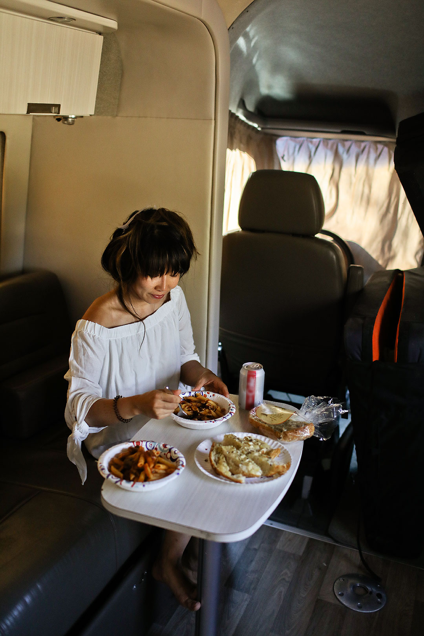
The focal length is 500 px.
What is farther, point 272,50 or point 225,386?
point 272,50

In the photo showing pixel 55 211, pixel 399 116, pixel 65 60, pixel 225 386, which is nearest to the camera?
pixel 225 386

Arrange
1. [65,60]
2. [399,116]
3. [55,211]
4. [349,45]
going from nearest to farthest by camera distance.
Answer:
[65,60] → [55,211] → [349,45] → [399,116]

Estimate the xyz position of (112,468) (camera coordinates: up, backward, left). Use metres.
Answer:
(-0.36, -1.20, 0.24)

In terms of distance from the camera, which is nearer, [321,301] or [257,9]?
[257,9]

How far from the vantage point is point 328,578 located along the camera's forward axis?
6.46 feet

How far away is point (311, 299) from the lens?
9.28ft

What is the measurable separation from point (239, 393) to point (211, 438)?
25cm

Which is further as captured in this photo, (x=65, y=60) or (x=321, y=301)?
(x=321, y=301)

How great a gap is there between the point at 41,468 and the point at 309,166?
12.2 ft

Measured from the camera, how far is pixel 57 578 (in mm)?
1318

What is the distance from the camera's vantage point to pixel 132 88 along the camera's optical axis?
215 centimetres

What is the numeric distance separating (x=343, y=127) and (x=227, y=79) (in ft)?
7.66

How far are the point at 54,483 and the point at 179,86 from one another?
1593 millimetres

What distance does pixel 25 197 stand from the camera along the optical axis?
244 cm

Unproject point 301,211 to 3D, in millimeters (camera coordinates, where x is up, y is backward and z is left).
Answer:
(575, -2691, -482)

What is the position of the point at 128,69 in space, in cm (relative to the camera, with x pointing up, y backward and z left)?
(106, -213, 36)

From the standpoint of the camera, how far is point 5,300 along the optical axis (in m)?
2.03

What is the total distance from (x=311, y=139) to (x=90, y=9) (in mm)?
2940

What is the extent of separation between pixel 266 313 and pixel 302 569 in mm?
1429

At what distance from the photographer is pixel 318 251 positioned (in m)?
2.73

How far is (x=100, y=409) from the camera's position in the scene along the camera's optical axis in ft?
4.98

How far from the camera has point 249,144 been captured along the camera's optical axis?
412cm
